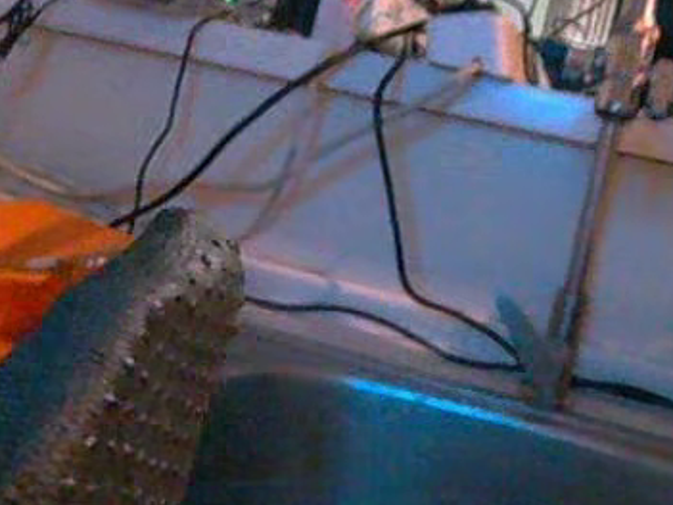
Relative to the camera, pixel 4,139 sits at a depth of 0.746 m.
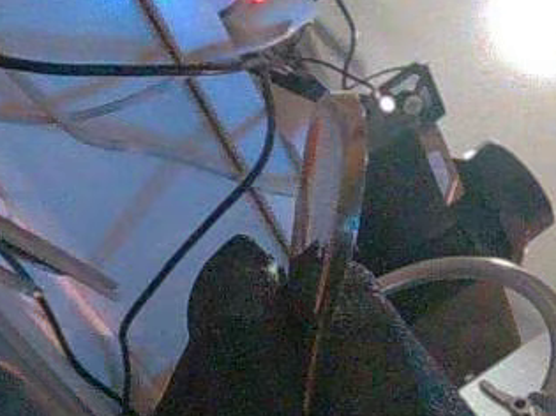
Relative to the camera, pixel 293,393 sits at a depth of 0.068 m.
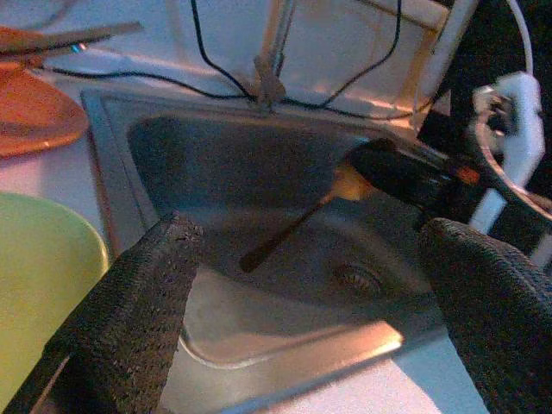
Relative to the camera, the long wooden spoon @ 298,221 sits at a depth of 0.583 m.
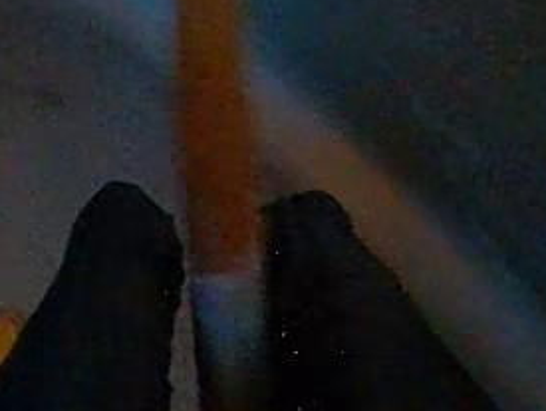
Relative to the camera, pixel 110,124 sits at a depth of 0.317 m.
